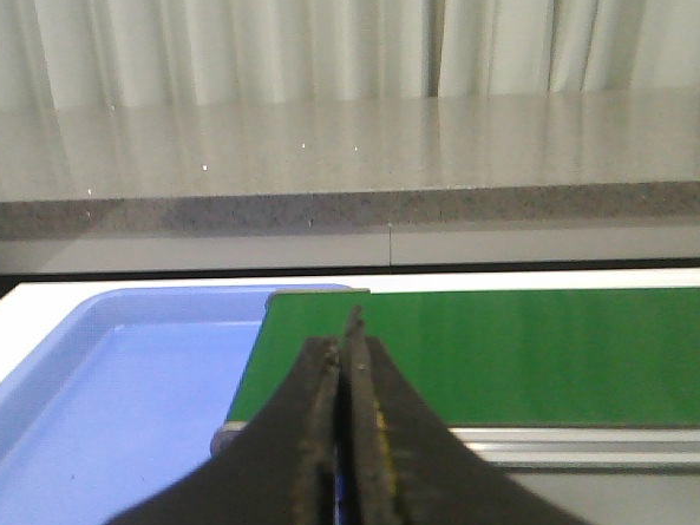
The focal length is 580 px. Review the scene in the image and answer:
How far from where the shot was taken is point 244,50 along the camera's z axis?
3.577 feet

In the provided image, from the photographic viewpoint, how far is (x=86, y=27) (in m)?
1.07

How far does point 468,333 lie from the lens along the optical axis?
0.38m

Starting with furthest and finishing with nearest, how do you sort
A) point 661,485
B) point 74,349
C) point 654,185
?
point 654,185
point 74,349
point 661,485

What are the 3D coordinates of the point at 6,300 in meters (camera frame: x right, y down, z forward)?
(-0.358, 0.039, 0.606)

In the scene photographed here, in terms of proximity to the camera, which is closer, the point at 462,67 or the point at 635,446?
the point at 635,446

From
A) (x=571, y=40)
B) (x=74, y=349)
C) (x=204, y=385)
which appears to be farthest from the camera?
(x=571, y=40)

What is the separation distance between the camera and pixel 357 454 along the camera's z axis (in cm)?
8.3

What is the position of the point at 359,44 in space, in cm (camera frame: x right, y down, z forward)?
(1.8, -42.5, 111.7)

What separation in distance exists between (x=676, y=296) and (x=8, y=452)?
469 mm

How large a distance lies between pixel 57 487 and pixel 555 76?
1.08 metres

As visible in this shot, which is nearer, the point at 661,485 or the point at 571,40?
the point at 661,485

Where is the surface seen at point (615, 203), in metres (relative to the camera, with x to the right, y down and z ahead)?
(0.268, -0.060, 0.590)

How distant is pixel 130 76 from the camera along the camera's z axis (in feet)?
3.64

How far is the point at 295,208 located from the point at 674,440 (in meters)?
0.40

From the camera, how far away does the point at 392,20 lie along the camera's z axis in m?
1.10

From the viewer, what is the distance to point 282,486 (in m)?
0.07

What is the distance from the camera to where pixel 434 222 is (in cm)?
60.5

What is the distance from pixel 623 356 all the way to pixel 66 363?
0.41m

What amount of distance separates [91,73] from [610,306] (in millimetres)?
1050

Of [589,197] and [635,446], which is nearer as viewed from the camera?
[635,446]

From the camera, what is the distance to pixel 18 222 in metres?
0.61

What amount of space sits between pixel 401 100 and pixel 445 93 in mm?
98
